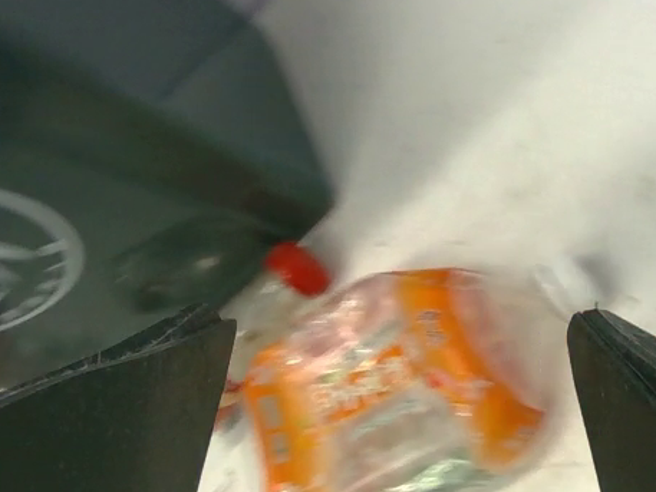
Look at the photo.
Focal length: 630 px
Input: Measure how much further back the spot at (392, 92) is relative to the crushed orange bottle at (395, 393). Use a full sentence.
Output: The depth of the spot at (392, 92) exceeds that of the crushed orange bottle at (395, 393) by 5.0 in.
Input: Measure how much further back the spot at (325, 182) is relative to the spot at (292, 486). Use a full sentence.
Output: The depth of the spot at (325, 182) exceeds that of the spot at (292, 486) by 4.4 in.
Input: Measure how much further back the spot at (287, 208) is relative to the spot at (76, 180). Use a full sentence.
Output: The depth of the spot at (287, 208) exceeds that of the spot at (76, 180) by 3.1 in.
Input: Is it the spot at (454, 436) or the spot at (125, 188) that's closer to the camera? Use a full sentence.
Output: Looking at the spot at (454, 436) and the spot at (125, 188), what sits nearer the lens is the spot at (454, 436).
Input: Distance, the crushed orange bottle at (395, 393) to the spot at (325, 182)? Use a full sentence.
Output: The spot at (325, 182) lies at a distance from the crushed orange bottle at (395, 393) of about 6.9 in.
Input: What's the as-the-crow-flies distance from the spot at (292, 486) to the spot at (454, 436)? Use a full sentence.
Output: The spot at (292, 486) and the spot at (454, 436) are 3.6 in apart.
